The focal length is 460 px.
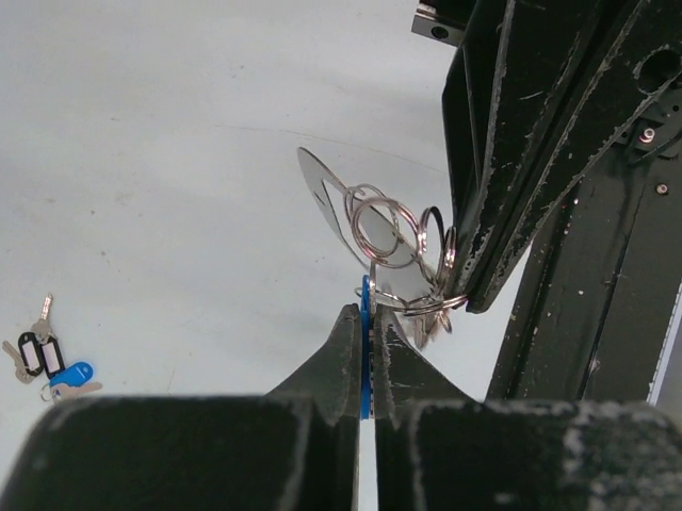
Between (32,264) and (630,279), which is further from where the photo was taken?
(32,264)

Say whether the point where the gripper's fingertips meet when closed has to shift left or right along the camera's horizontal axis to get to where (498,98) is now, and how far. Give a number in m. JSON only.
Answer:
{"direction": "right", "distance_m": 0.028}

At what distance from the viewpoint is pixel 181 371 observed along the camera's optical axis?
1.602 feet

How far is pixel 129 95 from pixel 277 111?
0.169 meters

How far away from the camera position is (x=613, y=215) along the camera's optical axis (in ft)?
1.423

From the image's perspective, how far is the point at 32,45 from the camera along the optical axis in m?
0.544

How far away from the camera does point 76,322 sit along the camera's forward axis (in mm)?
509

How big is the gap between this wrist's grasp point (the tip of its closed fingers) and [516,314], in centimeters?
34.3

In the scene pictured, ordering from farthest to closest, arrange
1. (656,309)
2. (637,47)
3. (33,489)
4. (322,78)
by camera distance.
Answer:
(322,78) > (656,309) > (637,47) > (33,489)

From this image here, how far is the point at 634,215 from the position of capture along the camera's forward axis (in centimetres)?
43.0

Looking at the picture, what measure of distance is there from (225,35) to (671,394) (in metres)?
0.588

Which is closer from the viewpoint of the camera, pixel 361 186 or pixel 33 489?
pixel 33 489

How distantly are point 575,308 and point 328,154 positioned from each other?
0.963 feet

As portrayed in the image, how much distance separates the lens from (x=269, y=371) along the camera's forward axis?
47.5cm

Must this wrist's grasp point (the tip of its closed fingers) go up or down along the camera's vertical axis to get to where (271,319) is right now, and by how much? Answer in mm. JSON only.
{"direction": "down", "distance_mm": 47}

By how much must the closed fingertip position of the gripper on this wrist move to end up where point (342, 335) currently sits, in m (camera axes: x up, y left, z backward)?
(0.000, 0.009, 0.037)

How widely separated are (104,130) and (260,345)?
294 mm

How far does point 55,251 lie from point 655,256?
0.624 m

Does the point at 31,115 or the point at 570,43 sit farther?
the point at 31,115

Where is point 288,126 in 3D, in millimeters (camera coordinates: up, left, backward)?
(137, 55, -492)

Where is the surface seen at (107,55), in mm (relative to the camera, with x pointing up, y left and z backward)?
(223, 260, -529)

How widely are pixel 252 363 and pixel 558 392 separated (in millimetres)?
307

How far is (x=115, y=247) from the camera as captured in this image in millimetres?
510

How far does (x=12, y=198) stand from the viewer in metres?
0.532

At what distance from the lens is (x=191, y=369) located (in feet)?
1.597

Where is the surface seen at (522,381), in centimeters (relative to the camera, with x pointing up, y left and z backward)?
(-12.4, -17.8, -43.5)

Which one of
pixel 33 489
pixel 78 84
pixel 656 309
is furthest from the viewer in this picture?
pixel 78 84
